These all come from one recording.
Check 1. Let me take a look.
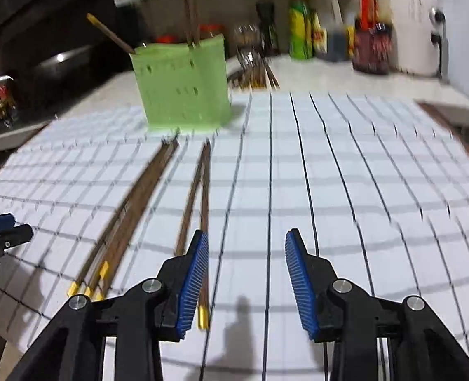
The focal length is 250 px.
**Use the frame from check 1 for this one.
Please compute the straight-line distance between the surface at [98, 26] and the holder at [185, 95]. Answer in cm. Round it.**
18 centimeters

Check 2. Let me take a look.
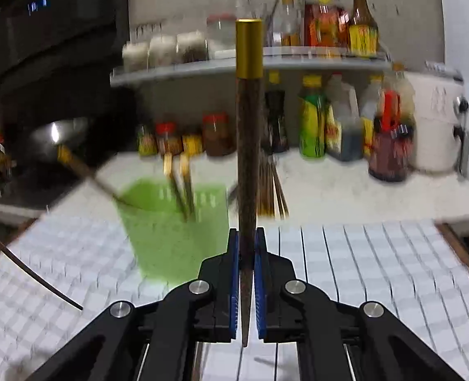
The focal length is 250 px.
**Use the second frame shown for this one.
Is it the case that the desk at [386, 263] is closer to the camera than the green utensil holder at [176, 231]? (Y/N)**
N

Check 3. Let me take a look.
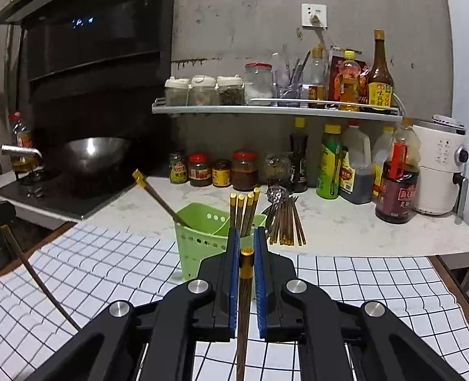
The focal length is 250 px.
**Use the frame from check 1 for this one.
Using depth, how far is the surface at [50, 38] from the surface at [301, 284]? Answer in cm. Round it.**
127 centimeters

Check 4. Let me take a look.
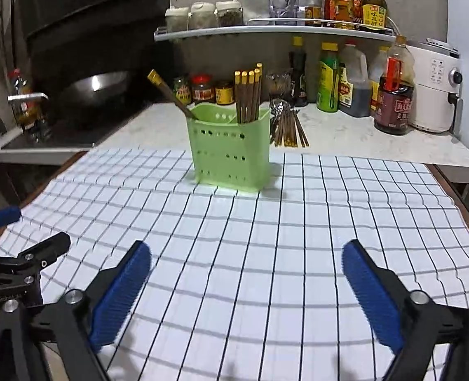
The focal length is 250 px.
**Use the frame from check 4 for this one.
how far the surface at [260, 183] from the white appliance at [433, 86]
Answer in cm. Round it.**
64 centimeters

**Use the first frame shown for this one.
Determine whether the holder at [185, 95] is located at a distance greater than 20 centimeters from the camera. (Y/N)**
Y

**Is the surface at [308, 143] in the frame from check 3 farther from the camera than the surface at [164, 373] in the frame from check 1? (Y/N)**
Y

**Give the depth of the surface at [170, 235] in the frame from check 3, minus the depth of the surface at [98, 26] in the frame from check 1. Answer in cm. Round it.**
33 centimeters

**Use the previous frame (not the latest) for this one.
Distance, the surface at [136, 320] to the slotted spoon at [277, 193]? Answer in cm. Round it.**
74 centimeters

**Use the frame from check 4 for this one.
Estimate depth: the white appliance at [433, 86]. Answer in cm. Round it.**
55 centimeters

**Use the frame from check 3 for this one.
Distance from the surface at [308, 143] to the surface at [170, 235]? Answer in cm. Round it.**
53 centimeters

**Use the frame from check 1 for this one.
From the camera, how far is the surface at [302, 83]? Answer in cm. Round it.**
53 centimeters

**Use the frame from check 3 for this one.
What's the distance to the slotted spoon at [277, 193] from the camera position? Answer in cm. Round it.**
79 centimeters

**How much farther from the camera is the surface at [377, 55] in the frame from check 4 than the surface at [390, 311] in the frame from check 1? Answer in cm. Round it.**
61 centimeters

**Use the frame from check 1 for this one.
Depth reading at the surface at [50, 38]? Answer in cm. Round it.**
74 centimeters

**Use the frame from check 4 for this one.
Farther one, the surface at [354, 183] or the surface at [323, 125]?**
the surface at [323, 125]

